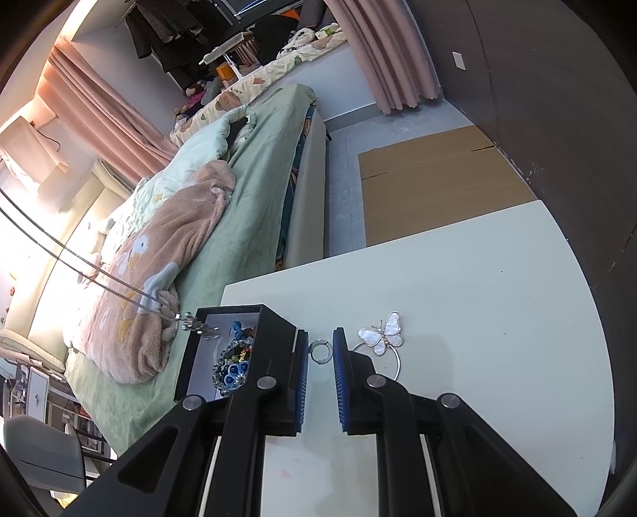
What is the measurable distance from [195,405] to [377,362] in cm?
17.1

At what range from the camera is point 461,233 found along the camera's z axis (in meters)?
0.222

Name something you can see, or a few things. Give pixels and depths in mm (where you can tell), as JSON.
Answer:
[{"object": "black jewelry box", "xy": [275, 338], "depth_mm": 226}, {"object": "ring", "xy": [321, 352]}, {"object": "chain necklace", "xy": [119, 281]}]

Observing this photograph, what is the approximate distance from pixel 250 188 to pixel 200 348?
411mm

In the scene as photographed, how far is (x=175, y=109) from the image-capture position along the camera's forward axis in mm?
1646

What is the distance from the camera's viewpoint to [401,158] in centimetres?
103.9

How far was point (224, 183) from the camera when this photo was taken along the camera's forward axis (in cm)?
55.8

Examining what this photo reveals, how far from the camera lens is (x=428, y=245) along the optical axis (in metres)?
0.236

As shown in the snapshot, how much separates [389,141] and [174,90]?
2.241 m

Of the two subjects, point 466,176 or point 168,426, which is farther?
point 466,176

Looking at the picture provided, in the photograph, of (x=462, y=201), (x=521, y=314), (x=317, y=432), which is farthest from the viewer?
(x=462, y=201)

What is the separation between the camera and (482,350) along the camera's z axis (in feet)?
0.524

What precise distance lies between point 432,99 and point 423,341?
1610 mm

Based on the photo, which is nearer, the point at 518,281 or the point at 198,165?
the point at 518,281

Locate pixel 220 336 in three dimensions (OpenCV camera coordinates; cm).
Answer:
(-12.4, 8.0, 28.3)

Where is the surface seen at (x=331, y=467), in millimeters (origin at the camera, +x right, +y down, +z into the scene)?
(11, 171, 164)

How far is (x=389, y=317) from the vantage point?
0.705 ft

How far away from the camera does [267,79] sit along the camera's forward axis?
119.4 cm
